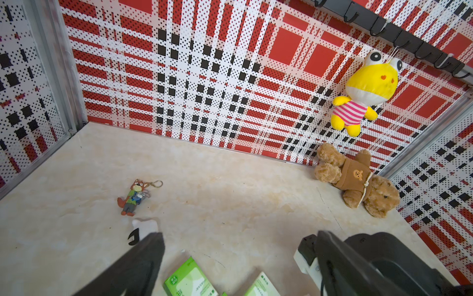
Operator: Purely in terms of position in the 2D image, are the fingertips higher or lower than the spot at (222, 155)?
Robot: In the 2D image, the fingertips appear lower than the spot at (222, 155).
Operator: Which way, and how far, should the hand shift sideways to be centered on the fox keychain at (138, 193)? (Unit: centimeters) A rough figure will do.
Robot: Best guess: 22 centimeters to the left.
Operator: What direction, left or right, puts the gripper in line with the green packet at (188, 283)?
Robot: Left, as far as I can tell.
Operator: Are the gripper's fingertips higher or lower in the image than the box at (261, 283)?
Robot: In the image, the gripper's fingertips appear higher than the box at (261, 283).
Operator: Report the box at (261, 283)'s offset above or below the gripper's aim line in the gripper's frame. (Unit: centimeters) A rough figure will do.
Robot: For the arm to point straight at the box at (261, 283), its up/down shift in the end effector's frame is 26 centimeters down.
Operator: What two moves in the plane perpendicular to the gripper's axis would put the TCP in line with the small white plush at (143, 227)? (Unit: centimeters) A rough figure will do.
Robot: Shift 17 centimeters to the left and 18 centimeters down.
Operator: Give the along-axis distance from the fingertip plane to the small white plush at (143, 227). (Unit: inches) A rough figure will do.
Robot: The small white plush at (143, 227): 6 inches.
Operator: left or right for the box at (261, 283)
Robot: Hmm, right.
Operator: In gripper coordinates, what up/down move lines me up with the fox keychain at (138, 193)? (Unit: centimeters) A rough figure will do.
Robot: The up/down move of the end effector in its own frame that lines it up with the fox keychain at (138, 193) is 16 centimeters down.
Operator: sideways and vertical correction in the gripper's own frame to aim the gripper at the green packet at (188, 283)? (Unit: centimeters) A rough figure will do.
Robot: Aligning the claw with the green packet at (188, 283) in the gripper's own frame takes 8 centimeters to the left and 22 centimeters down.
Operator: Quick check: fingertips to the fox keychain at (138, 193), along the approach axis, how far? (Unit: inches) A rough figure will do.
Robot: 8 inches from the fingertips.
